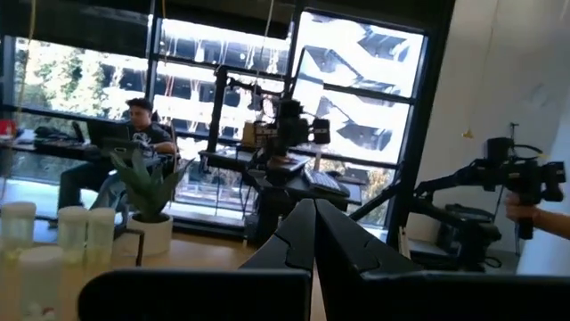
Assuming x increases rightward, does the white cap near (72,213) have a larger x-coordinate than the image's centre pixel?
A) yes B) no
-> B
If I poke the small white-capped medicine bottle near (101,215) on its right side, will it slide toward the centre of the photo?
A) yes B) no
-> B
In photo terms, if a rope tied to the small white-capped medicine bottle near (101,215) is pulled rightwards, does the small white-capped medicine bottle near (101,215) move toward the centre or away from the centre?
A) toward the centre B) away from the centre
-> A
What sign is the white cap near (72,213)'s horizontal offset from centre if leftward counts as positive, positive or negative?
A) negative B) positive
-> B
